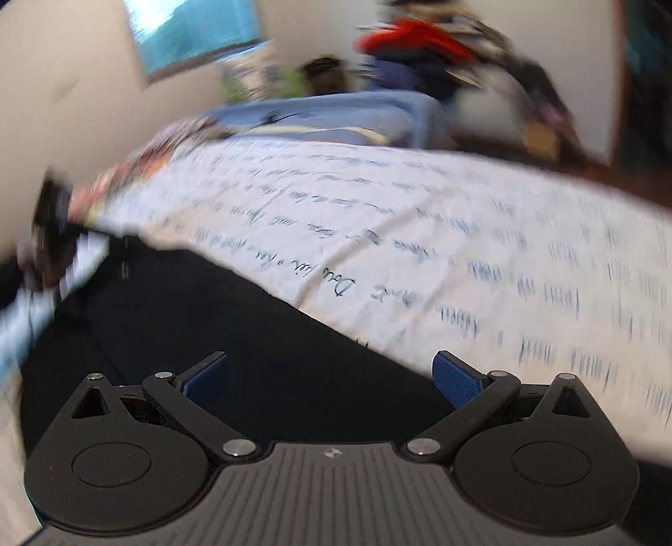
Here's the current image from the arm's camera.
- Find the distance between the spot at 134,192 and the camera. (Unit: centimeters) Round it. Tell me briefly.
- I'd say 69 cm.
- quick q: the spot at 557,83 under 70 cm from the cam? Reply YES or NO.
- NO
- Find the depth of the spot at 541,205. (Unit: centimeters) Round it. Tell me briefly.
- It's roughly 32 cm from the lens.
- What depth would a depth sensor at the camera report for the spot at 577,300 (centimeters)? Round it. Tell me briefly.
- About 21 cm from the camera.
